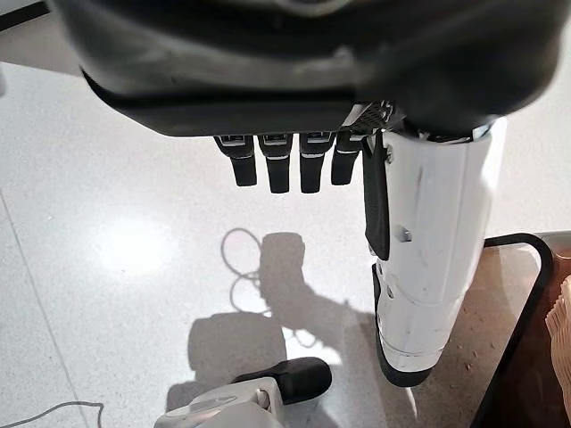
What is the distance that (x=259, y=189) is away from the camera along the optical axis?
631mm

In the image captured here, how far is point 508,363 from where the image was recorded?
284 millimetres

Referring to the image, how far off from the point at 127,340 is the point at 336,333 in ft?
1.238

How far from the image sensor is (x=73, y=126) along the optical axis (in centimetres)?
67.7

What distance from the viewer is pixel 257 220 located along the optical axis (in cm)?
60.3

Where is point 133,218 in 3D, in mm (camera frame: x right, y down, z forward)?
(-330, 17, 597)

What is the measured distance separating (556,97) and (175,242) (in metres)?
1.017

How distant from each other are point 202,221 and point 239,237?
84 millimetres

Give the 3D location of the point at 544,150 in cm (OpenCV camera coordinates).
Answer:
(60.8, -14.4, 69.4)

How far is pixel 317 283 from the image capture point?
564 mm

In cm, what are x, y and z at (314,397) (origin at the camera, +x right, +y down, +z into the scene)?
(3.5, 30.6, 47.1)

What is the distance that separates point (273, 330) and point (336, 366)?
0.127 m

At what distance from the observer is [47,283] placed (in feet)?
1.829

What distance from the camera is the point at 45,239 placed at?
23.03 inches

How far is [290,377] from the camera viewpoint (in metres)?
0.459

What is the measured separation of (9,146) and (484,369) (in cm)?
109.0

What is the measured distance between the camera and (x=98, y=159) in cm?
64.6

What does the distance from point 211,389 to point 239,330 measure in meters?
0.101
